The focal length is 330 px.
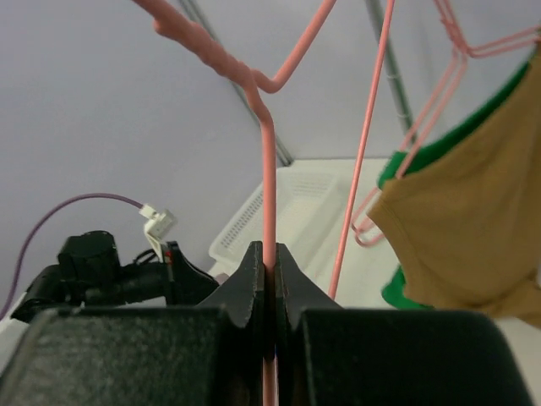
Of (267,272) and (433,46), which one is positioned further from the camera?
(433,46)

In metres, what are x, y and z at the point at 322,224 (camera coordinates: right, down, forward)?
(0.124, 0.046, 0.843)

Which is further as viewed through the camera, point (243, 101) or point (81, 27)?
point (243, 101)

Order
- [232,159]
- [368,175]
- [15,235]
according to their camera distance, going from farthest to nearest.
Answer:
[232,159], [368,175], [15,235]

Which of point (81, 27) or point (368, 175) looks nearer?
point (81, 27)

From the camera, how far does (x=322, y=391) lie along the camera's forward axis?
3.0 cm

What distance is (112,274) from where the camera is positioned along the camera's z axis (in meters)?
0.460

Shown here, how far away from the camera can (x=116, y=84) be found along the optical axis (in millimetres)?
821

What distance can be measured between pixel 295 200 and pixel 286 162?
25.2cm

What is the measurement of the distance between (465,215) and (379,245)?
36.6 cm

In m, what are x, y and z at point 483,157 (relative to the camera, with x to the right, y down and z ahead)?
(0.235, -0.055, 0.368)

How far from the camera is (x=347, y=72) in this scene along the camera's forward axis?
813 mm

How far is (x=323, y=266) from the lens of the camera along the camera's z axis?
79.2 cm

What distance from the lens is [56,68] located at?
73.1 cm

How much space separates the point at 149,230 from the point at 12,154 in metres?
0.464

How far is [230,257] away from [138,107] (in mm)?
469

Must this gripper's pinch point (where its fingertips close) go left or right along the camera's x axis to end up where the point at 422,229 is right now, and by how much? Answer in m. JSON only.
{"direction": "right", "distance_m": 0.176}

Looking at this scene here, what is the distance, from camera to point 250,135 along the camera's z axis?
1.132m

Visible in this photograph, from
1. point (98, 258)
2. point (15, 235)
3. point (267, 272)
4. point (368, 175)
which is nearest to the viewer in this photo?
point (267, 272)

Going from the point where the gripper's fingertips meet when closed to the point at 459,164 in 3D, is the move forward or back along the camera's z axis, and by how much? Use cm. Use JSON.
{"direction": "forward", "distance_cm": 21.5}

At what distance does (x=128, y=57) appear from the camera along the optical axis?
83.4 centimetres

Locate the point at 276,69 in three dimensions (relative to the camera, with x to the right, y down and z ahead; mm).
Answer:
(8, -387, 934)

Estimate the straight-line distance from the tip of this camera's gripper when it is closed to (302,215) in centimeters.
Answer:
81.9

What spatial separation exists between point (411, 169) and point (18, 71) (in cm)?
79.8

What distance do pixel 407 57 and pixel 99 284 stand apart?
2.377 feet

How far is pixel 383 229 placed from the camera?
0.372m

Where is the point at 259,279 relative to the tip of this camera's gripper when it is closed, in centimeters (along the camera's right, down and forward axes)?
(-0.3, 0.3, -4.9)
